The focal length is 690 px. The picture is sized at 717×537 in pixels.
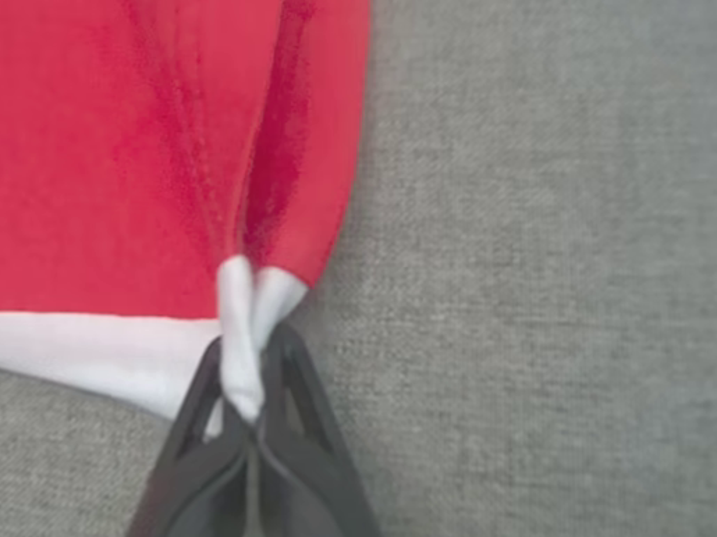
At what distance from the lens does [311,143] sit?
116 mm

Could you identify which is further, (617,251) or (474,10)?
(474,10)

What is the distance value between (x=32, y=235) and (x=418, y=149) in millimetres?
71

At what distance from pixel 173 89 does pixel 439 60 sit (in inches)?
1.83

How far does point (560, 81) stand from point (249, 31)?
5.3 centimetres

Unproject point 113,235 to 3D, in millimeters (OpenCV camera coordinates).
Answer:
(-44, -6, 119)

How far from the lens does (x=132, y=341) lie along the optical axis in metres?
0.109

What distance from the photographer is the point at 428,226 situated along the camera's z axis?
10.7cm

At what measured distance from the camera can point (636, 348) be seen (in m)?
0.096

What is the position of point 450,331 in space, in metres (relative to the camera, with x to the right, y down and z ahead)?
(0.012, 0.009, 0.100)

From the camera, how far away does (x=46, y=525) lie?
9.9 centimetres

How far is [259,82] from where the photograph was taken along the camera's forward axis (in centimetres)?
11.9

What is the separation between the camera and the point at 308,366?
9.1 cm

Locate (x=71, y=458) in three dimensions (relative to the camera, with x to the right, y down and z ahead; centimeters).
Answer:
(-4.5, 3.0, 10.2)

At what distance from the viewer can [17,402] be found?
107 millimetres

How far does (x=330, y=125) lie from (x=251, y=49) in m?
0.021

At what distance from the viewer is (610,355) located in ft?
0.315

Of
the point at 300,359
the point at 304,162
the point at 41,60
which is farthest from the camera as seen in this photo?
the point at 41,60

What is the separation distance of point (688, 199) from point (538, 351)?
0.030m

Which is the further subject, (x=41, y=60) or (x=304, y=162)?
(x=41, y=60)

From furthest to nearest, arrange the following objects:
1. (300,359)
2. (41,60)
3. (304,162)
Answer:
(41,60), (304,162), (300,359)

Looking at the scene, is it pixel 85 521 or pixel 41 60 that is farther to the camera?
pixel 41 60

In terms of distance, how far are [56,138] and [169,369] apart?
0.056 m
